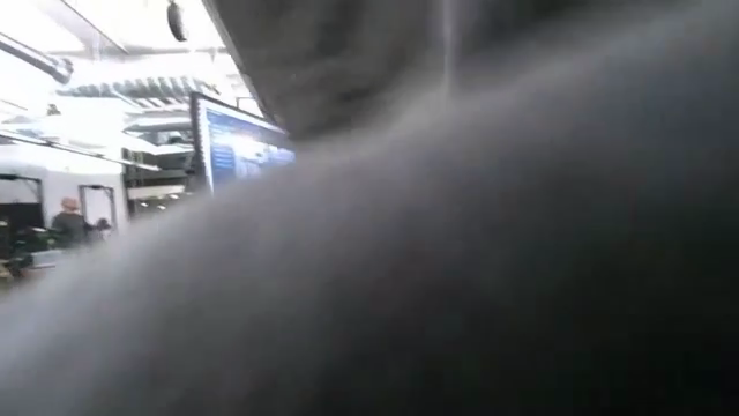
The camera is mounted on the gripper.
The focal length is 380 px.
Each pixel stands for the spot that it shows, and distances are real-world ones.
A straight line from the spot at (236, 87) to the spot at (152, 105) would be 85cm long.
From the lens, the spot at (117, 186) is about 367cm away.
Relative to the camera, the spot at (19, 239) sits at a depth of 335cm.
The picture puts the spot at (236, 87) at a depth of 379cm.
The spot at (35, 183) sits 345cm from the camera.
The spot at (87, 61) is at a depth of 352cm.
